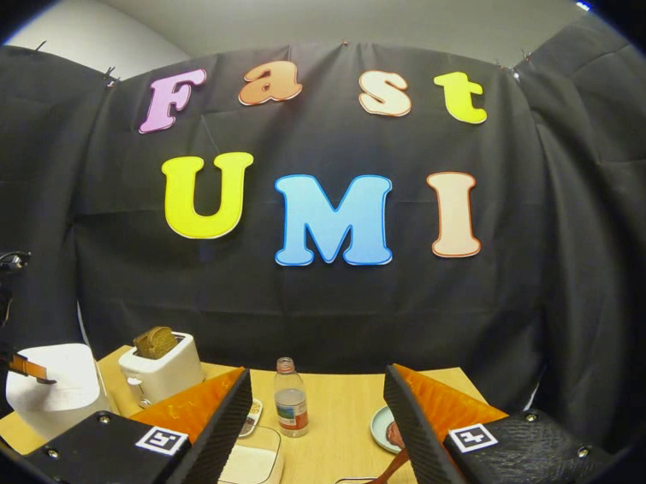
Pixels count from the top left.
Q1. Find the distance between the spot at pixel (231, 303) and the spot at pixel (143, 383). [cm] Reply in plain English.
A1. Going straight from the spot at pixel (231, 303) to the spot at pixel (143, 383) covers 43.2 centimeters.

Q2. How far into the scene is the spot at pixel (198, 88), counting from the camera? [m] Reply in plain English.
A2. From the viewpoint of this photo, the spot at pixel (198, 88) is 0.839 meters away.

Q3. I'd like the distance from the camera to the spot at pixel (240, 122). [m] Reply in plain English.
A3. The spot at pixel (240, 122) is at a depth of 0.842 meters.

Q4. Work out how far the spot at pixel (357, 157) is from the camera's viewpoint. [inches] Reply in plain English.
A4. The spot at pixel (357, 157) lies at roughly 33.1 inches from the camera.

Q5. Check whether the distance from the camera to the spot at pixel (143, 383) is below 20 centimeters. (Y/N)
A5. N

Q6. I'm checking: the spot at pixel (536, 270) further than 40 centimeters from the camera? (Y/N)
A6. Y

